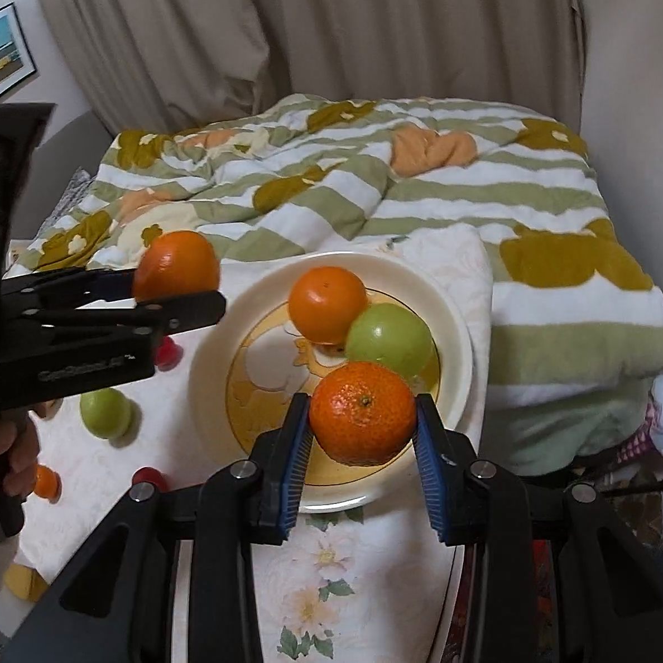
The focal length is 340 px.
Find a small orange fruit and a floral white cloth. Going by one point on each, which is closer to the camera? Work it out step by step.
Small orange fruit: pixel (360, 407), depth: about 10.2 cm
Floral white cloth: pixel (357, 586), depth: about 15.9 cm
Compare the depths: 10.2 < 15.9
Closer to the camera: small orange fruit
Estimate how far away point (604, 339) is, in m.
0.329
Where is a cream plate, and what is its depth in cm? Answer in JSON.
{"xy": [248, 366], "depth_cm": 26.2}
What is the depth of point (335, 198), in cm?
61.7
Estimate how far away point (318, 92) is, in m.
1.150
